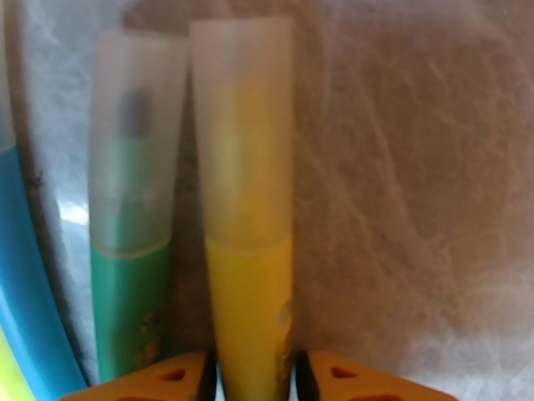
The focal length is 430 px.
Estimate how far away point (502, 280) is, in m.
0.081
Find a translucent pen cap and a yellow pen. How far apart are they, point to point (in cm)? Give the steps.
Translucent pen cap: at (141, 71), depth ≈ 6.9 cm
Yellow pen: at (240, 59), depth ≈ 6.2 cm
Gap across the image ≈ 1.7 cm
Depth gap = 6.9 - 6.2 = 0.7 cm
Distance = √(gap across the image² + depth gap²) = √(1.7² + 0.7²) = 1.8 cm
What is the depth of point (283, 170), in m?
0.067
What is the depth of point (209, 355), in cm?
8.5
